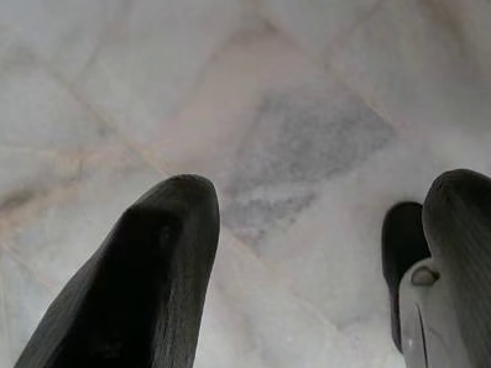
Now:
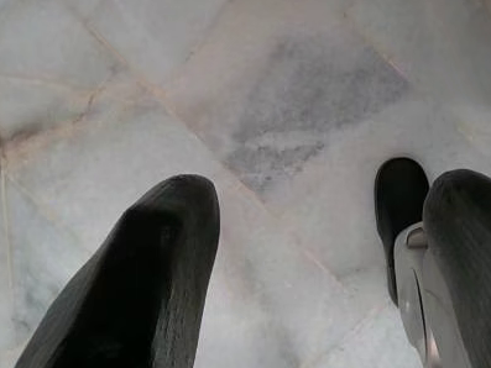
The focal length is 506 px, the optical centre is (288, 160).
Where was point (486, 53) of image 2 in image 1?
[469, 95]
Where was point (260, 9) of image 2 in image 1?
[243, 65]
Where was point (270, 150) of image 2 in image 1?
[262, 203]
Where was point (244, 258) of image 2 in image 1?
[243, 314]
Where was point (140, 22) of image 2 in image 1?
[125, 85]
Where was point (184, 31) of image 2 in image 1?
[170, 91]
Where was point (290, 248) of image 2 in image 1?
[288, 301]
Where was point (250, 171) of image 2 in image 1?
[243, 225]
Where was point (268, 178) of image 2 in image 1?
[262, 231]
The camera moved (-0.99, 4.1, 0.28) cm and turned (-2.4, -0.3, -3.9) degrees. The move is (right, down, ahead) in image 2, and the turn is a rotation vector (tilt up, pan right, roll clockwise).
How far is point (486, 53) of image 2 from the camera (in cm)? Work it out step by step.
Match in image 1: (469, 95)
Lens distortion: small
With the camera's turn undone = (469, 95) rotated by (2.4, 0.3, 3.9) degrees = (478, 86)
Disparity in y = 86 − 53 = 33 px
Pixels from centre = 86 − 160 = -74 px
Depth = (focal length × move down − pixels from centre × move ahead) ÷ disparity = (506 × 4.1 − (-74) × 0.28) ÷ 33 = (2074.6 − (-20.72)) ÷ 33 = 2095.32 ÷ 33 = 63.5 cm
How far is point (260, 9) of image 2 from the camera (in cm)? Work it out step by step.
Match in image 1: (243, 65)
Lens distortion: small
With the camera's turn undone = (243, 65) rotated by (2.4, 0.3, 3.9) degrees = (253, 40)
Disparity in y = 40 − 9 = 31 px
Pixels from centre = 40 − 160 = -120 px
Depth = (focal length × move down − pixels from centre × move ahead) ÷ disparity = (506 × 4.1 − (-120) × 0.28) ÷ 31 = (2074.6 − (-33.6)) ÷ 31 = 2108.2 ÷ 31 = 68.0 cm
